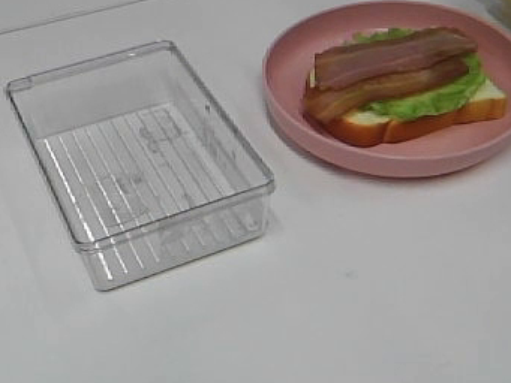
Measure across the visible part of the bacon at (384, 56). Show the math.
True size: about 12.2 cm
Edge pixels: (314, 73), (466, 37)
Apparent size = sqrt((466 - 314)^2 + (73 - 37)^2) = 156 px
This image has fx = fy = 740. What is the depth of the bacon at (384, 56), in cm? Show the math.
Distance = focal length * true size / apparent size = 740 * 12.2 / 156 = 57.9 cm
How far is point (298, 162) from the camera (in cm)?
55.5
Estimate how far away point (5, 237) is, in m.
0.511
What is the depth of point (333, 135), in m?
0.559
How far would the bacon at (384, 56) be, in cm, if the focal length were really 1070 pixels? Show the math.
Distance = focal length * true size / apparent size = 1070 * 12.2 / 156 = 83.7 cm
